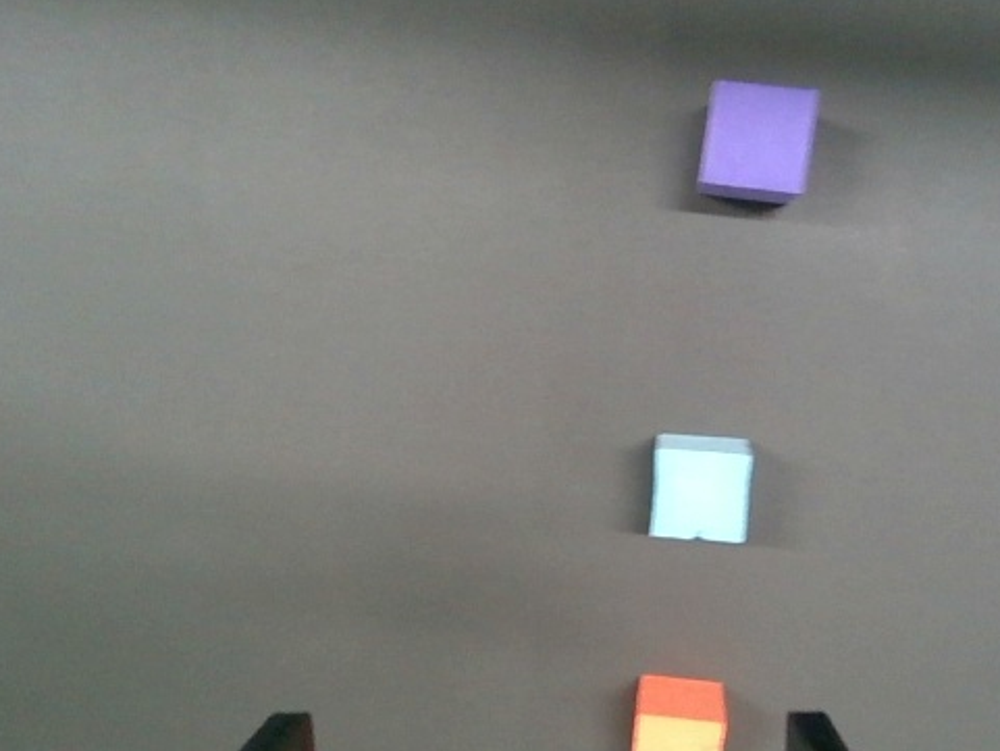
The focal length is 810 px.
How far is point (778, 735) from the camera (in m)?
0.618
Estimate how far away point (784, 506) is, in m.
0.585
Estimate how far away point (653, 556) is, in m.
0.602
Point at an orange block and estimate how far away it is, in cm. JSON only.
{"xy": [680, 724], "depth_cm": 56.2}
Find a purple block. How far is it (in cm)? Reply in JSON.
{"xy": [759, 125], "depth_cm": 48.5}
